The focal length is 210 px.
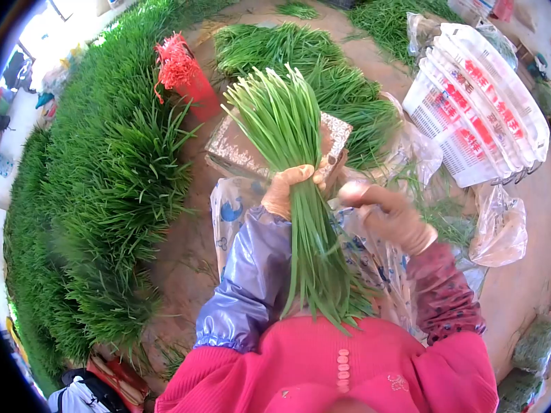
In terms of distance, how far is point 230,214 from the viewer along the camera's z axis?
0.448m

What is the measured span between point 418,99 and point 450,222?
2.098 ft

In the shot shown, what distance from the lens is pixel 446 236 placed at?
767 millimetres

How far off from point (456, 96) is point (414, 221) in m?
0.757

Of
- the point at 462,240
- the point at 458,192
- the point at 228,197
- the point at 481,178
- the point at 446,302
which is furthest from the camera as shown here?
the point at 458,192

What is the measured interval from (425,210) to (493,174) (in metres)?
0.410

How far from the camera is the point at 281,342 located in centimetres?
22.8

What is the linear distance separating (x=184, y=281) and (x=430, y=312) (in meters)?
0.972

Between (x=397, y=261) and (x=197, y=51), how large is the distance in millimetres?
1713

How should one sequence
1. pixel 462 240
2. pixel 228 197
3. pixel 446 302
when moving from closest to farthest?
pixel 446 302 → pixel 228 197 → pixel 462 240

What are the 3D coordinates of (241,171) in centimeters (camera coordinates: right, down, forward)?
(-12.1, -12.2, 72.8)

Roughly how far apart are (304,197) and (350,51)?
51.09 inches

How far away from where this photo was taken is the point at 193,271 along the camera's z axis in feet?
2.930

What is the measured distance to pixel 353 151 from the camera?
2.976 feet

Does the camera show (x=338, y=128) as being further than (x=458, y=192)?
No

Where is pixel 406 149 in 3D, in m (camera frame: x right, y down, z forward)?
(0.618, -0.272, 0.842)

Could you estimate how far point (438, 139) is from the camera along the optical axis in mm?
790

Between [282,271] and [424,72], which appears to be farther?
[424,72]

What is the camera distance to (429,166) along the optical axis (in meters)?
0.823

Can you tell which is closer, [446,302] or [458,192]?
[446,302]

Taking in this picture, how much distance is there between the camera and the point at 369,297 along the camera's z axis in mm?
332

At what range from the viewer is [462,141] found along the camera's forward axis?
638mm

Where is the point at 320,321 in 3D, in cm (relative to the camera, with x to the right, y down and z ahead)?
(6.1, 16.6, 26.5)
